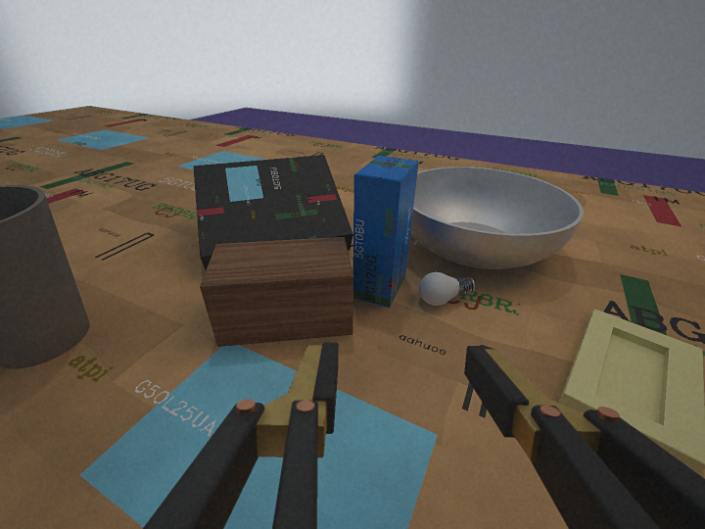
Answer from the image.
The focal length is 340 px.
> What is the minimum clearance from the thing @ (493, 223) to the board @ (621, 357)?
5.3 cm
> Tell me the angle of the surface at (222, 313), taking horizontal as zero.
90°
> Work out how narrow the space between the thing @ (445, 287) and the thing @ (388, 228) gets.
1.8 cm
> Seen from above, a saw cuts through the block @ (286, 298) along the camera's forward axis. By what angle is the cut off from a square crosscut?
7°
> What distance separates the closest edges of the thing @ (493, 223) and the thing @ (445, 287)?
1.6 cm
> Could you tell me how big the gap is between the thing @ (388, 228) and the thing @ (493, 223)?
1.7 cm
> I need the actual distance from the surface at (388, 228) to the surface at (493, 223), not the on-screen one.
20.8 cm
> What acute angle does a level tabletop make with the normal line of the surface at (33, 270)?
7°
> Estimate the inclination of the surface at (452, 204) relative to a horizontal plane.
45°
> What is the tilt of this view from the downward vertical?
56°
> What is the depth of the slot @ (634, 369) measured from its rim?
0.6 cm
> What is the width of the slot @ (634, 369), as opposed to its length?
3.3 cm
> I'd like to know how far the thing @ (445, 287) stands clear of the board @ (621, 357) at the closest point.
8.0 cm
